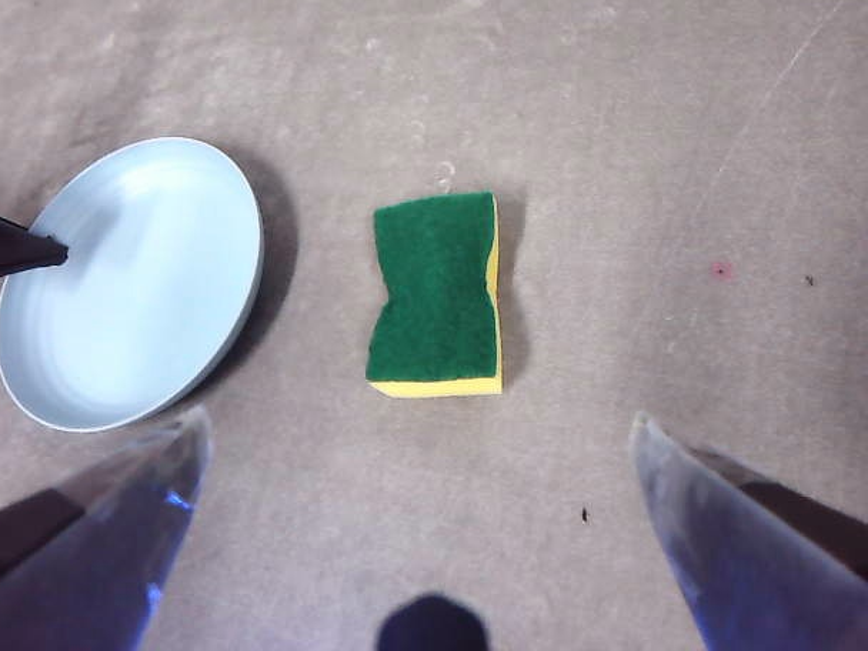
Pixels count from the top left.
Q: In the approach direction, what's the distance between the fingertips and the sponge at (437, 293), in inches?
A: Around 7.2 in to go.
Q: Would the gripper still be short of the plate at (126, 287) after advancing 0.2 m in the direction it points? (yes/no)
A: yes
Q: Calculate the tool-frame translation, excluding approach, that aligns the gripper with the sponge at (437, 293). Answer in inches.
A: Move 0.3 in to the right and 1.4 in down.
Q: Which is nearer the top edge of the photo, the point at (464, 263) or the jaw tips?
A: The point at (464, 263) is nearer the top of the photo than the jaw tips.
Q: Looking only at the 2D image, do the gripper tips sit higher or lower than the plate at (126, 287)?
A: The gripper tips are lower in the 2D image.
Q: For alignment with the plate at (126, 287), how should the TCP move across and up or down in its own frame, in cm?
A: In the gripper's frame, pointing the fingers straight at the plate at (126, 287) calls for a shift of 19.6 cm to the left and 7.1 cm down.
